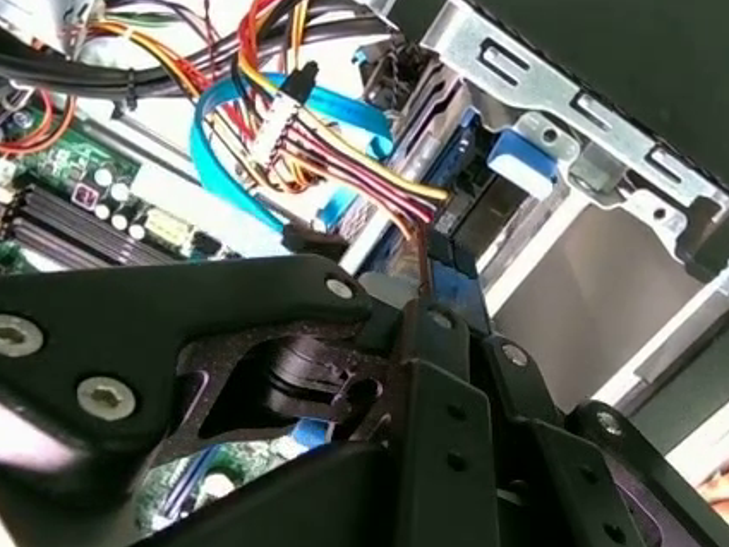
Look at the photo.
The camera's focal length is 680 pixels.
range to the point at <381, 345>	12 cm.
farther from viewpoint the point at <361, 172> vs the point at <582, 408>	The point at <361, 172>.
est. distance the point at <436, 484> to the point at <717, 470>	40 cm.
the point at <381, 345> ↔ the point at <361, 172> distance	7 cm.
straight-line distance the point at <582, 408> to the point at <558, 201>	8 cm.
